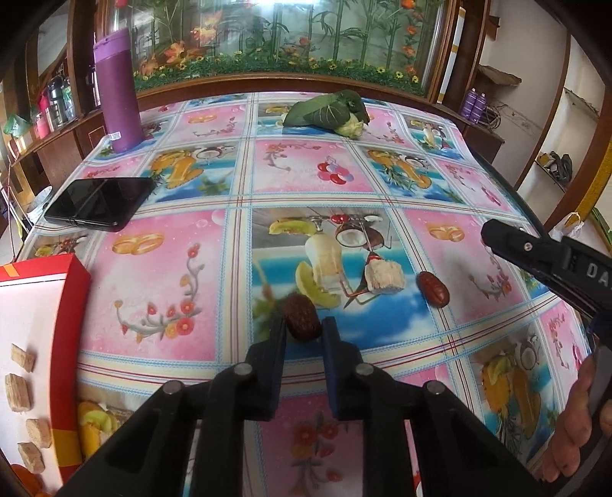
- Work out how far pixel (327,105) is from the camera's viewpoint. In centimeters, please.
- 29.8 cm
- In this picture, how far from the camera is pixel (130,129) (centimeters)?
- 25.0 cm
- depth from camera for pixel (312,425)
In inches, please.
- 4.0 in
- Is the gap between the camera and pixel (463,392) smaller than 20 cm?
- yes
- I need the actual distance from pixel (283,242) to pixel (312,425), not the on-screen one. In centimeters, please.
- 12.4 cm
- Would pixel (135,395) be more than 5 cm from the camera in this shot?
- yes
